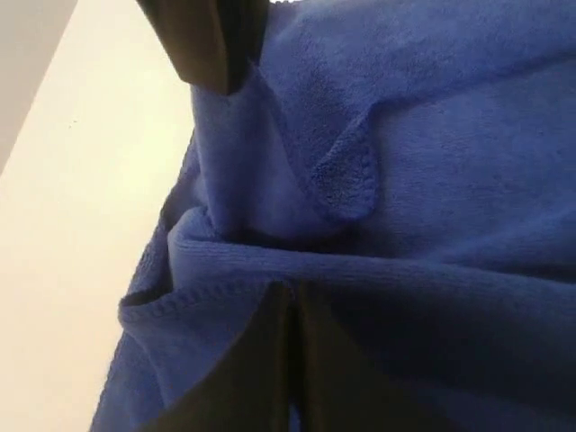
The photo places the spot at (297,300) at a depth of 10.3 cm.
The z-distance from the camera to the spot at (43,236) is 30.7 cm.
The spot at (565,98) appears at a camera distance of 13.6 cm.
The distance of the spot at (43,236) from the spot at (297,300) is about 26.5 cm.
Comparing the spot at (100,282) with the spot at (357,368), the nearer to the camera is the spot at (357,368).
